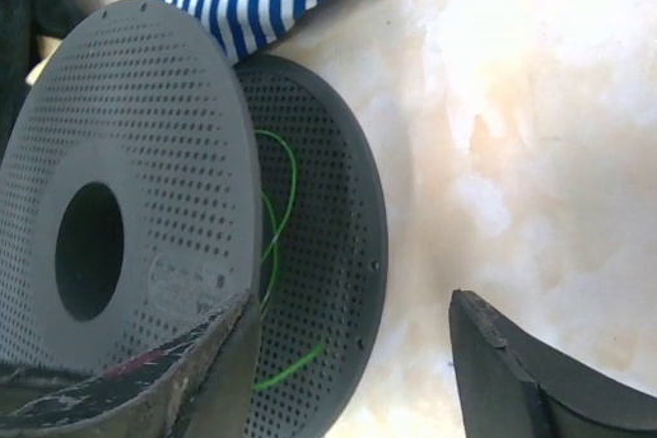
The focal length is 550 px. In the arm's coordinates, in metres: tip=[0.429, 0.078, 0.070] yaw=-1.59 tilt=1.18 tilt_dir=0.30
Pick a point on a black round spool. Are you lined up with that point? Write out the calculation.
Black round spool: pixel (329, 294)
Going straight down, the gripper lands at: (448, 310)
Gap right in the picture: about -0.053 m
Gap up in the picture: about 0.007 m
Picture right, in the arm's axes = (cos(yaw), sin(yaw)) = (cos(-1.59), sin(-1.59)) = (-0.019, -1.000)
Picture up, in the arm's axes = (-sin(yaw), cos(yaw)) = (1.000, -0.019)
Move = gap right * picture right + gap up * picture up = -0.053 * (-0.019, -1.000) + 0.007 * (1.000, -0.019) = (0.008, 0.053) m
Target = tip + move = (0.429, 0.078) + (0.008, 0.053) = (0.437, 0.131) m
Length of the move = sqrt(0.008^2 + 0.053^2) = 0.054 m
Lined up (within 0.02 m)? 0.054 >= 0.02, so no
